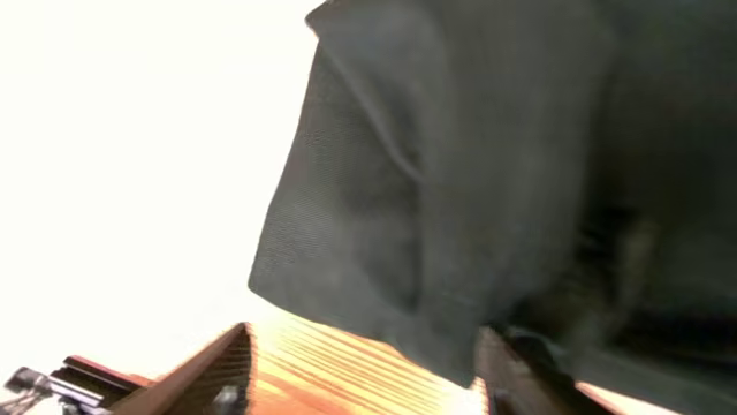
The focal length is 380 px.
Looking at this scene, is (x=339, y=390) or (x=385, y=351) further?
(x=339, y=390)

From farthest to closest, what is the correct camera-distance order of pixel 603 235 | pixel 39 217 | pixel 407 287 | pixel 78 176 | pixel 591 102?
1. pixel 39 217
2. pixel 78 176
3. pixel 407 287
4. pixel 603 235
5. pixel 591 102

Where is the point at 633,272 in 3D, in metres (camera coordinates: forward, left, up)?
(0.148, -0.106, -0.026)

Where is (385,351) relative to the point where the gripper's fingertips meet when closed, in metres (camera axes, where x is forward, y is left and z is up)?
(0.145, -0.011, -0.058)

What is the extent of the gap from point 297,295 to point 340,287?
0.082 feet

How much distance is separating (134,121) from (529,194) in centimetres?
18.6

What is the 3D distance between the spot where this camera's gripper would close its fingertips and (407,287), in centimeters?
7.8

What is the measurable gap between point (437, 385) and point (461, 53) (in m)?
0.21

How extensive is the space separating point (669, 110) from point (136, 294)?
31.4cm

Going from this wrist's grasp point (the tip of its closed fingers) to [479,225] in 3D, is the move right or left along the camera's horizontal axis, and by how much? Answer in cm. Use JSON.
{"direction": "right", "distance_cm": 4.5}

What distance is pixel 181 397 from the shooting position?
0.200 feet

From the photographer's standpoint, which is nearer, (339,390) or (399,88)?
(399,88)

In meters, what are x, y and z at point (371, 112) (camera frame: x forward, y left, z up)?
(0.140, -0.001, 0.036)

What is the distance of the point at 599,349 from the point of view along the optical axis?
0.534 ft

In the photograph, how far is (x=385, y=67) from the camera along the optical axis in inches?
5.15

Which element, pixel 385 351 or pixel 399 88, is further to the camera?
pixel 385 351

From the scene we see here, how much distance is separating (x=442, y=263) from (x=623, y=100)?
0.291 feet

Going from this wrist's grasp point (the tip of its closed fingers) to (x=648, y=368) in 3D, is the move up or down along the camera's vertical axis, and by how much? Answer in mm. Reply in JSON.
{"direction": "down", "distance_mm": 37}

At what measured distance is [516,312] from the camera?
164mm

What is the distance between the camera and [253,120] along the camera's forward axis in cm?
17.1

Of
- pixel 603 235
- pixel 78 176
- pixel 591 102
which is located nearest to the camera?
pixel 591 102

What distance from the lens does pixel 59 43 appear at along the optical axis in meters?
0.17

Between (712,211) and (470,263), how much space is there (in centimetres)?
8.8

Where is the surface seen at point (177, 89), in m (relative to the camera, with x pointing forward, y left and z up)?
(0.169, 0.088, 0.054)

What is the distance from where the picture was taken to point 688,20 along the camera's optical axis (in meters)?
0.12

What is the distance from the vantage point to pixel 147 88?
0.564 feet

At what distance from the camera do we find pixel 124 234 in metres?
0.23
